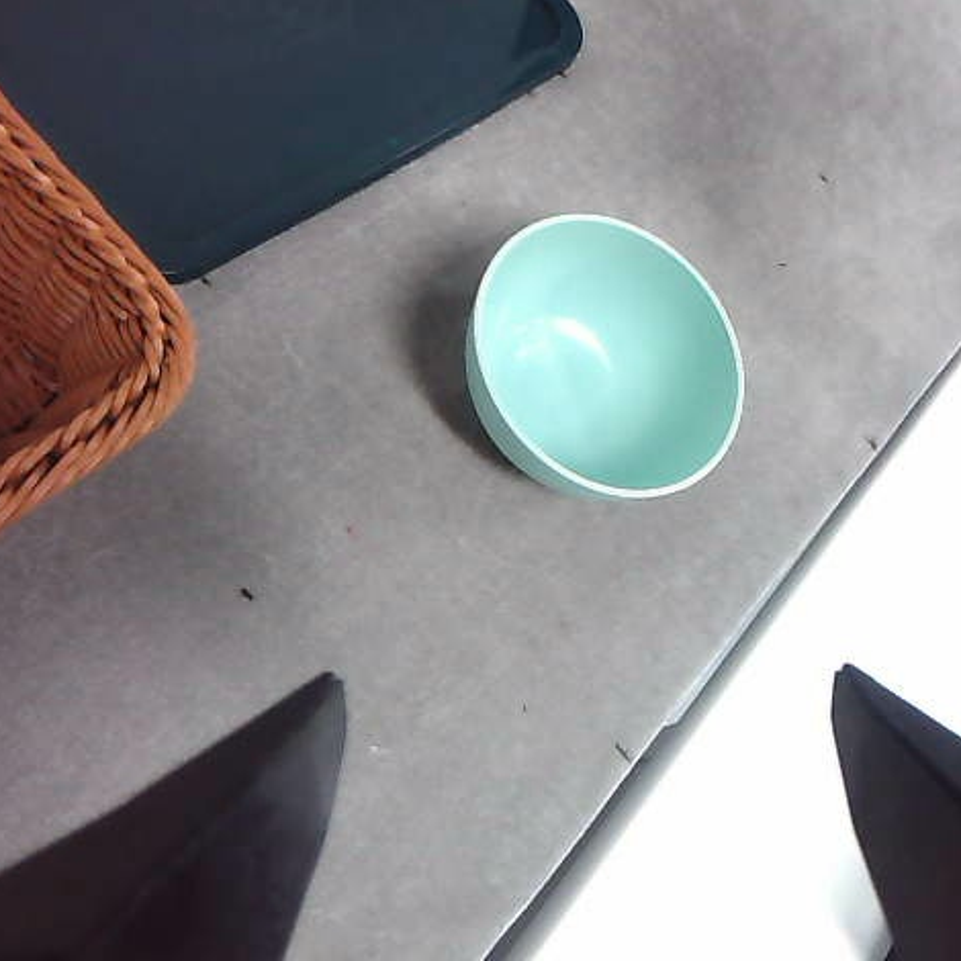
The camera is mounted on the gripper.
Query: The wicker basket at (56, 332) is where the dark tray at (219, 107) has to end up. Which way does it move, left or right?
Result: Left.
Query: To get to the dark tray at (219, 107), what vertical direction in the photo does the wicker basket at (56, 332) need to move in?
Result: Up.
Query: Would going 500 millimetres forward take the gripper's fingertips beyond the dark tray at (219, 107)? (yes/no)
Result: Yes.
